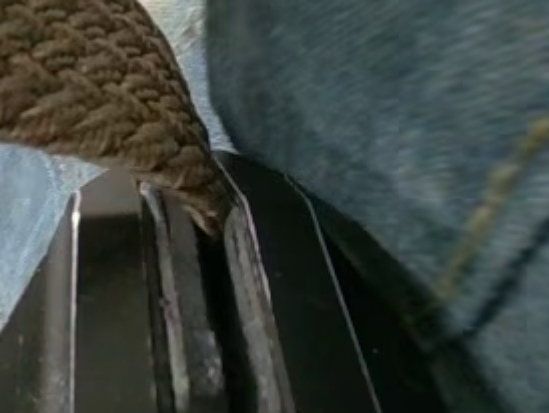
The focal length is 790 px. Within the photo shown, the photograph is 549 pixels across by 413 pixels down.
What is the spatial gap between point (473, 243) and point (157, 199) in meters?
0.029

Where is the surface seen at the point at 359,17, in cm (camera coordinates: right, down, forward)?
(0.9, -2.0, 8.3)

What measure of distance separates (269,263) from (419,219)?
0.017 m

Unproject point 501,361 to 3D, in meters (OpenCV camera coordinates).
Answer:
(0.020, 0.014, 0.075)

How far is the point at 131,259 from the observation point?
6.7cm

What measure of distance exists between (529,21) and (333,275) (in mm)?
27

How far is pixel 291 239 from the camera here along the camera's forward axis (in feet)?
0.229

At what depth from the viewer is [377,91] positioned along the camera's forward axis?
81mm

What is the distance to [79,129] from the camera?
6.2 cm

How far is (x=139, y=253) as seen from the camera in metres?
0.068

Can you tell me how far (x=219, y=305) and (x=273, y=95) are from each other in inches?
1.35

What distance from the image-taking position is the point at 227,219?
0.074 metres

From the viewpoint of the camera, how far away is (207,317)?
0.066m

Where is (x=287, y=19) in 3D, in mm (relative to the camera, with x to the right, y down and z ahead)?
(1, -22, 92)

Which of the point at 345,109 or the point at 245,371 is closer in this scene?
the point at 245,371

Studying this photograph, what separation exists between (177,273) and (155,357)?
10mm

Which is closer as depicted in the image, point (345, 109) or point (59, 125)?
point (59, 125)

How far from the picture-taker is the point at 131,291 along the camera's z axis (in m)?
0.064

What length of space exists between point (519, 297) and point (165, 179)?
1.26 inches

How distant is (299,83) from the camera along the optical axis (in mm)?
91
